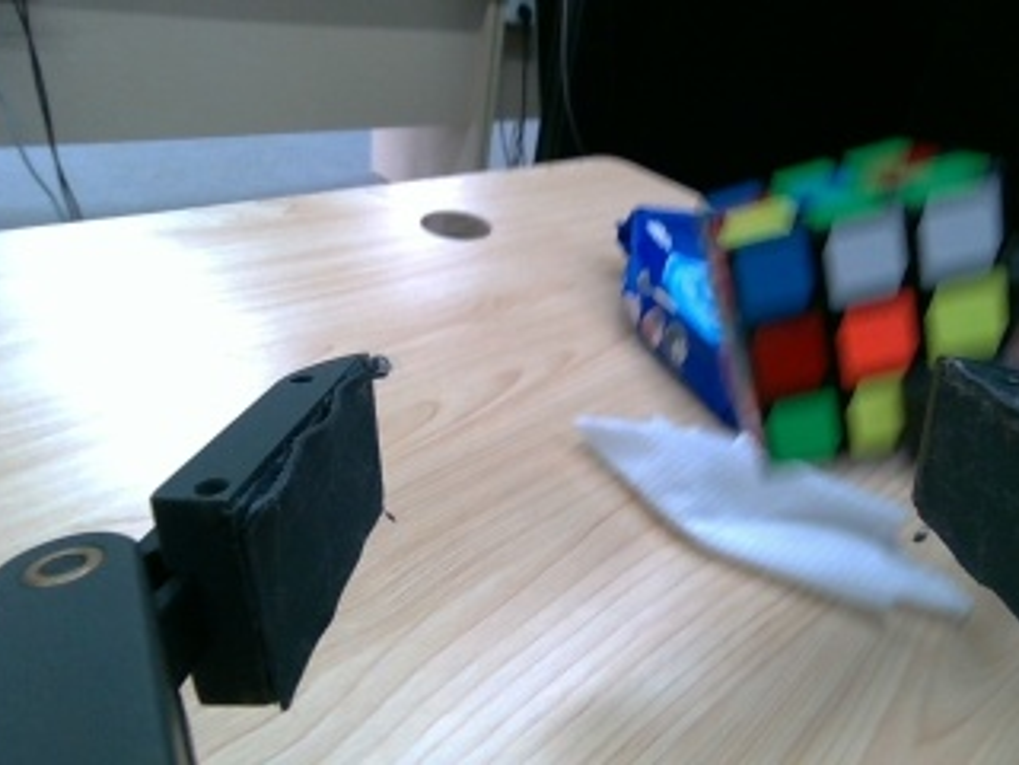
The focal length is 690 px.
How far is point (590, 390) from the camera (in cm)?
34.4
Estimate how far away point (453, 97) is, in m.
1.822
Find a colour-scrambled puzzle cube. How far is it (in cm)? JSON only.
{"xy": [855, 247], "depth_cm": 17.8}
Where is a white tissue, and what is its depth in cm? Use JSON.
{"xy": [778, 517], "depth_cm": 28.0}
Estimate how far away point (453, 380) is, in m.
0.331
